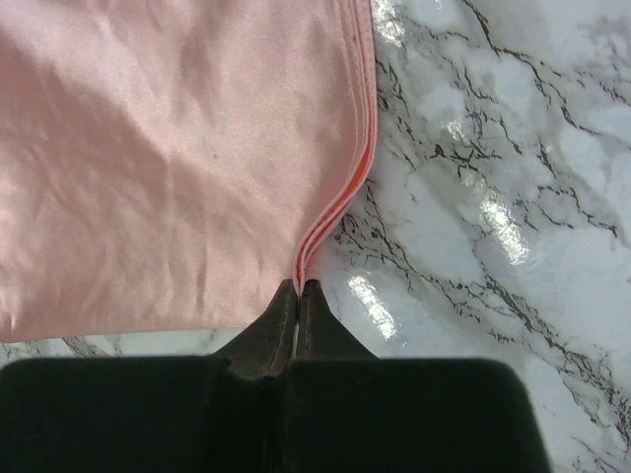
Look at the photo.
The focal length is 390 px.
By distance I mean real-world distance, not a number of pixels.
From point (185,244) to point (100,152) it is 6 centimeters.
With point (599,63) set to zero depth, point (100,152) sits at 5 centimeters.
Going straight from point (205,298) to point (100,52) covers 12 centimeters.
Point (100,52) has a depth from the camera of 17 centimeters.
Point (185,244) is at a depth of 19 centimeters.
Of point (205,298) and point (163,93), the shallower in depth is point (163,93).
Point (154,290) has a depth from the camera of 20 centimeters.
